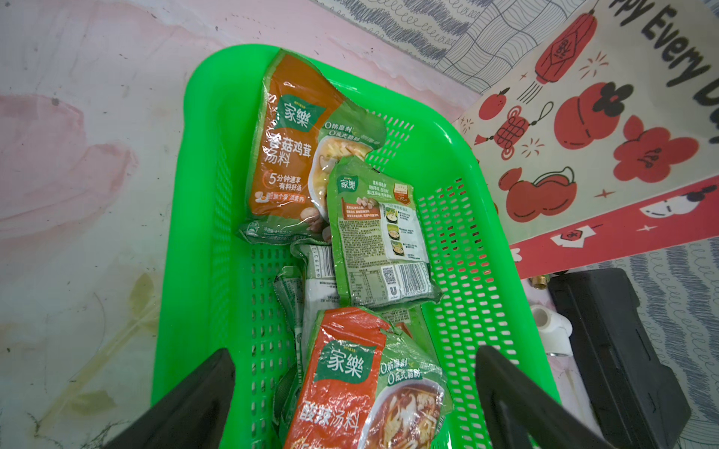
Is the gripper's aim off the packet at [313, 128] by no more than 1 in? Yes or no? no
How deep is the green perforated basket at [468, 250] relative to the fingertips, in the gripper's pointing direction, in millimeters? about 154 mm
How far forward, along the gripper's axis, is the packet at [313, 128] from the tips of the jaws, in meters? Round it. about 0.18 m
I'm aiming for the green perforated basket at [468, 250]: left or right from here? right
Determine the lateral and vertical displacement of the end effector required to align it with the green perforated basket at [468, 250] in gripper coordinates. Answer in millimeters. 116 mm to the right, then 55 mm down
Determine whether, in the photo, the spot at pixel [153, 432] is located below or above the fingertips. below
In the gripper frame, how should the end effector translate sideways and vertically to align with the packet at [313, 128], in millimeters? 38 mm to the left, then 53 mm up
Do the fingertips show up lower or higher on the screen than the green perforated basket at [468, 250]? lower
